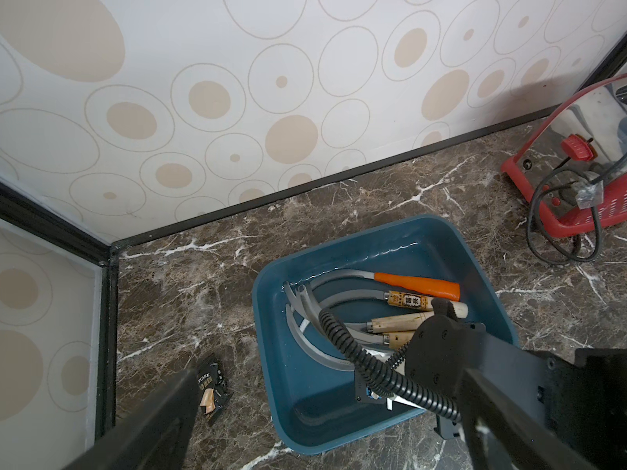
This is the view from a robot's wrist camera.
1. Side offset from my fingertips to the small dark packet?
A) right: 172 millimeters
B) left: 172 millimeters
B
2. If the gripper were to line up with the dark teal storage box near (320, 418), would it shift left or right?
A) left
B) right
A
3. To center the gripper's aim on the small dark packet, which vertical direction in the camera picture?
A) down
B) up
A
